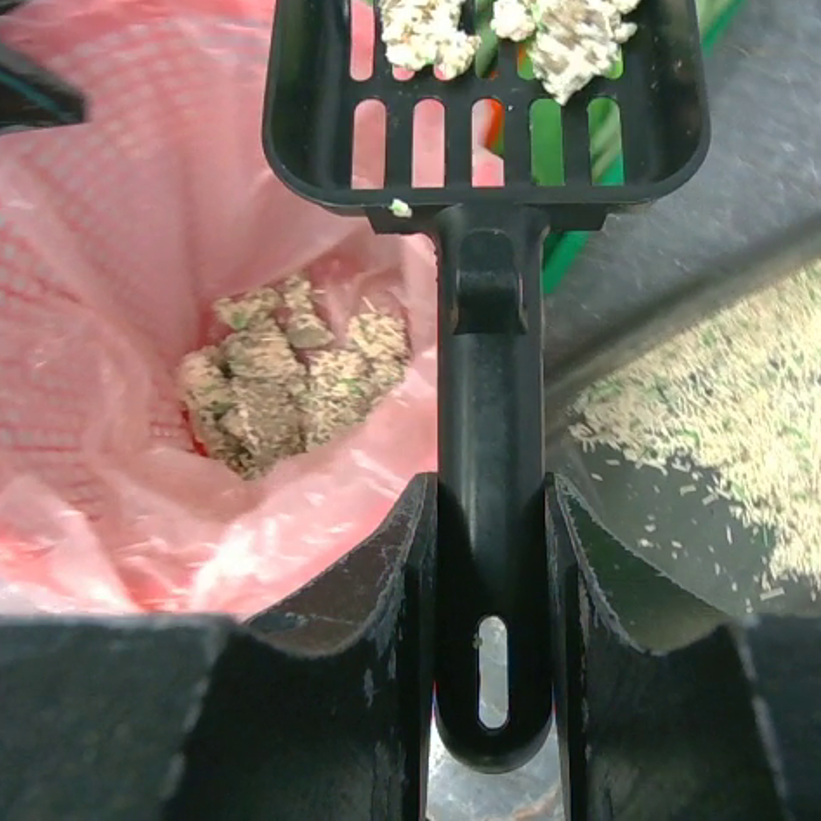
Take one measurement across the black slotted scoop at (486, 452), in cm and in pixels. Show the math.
Actual span ≈ 14.4 cm
Endpoints: (486, 77), (486, 769)
Span in pixels = 769 - 77 = 692 px
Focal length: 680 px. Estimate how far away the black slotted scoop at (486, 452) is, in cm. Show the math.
Distance = focal length × actual span / span in pixels = 680 × 14.4 / 692 = 14.2 cm
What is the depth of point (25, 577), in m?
0.23
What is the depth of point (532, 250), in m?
0.14
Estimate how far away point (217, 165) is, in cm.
33.2
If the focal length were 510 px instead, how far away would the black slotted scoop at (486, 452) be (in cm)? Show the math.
Distance = focal length × actual span / span in pixels = 510 × 14.4 / 692 = 10.6 cm
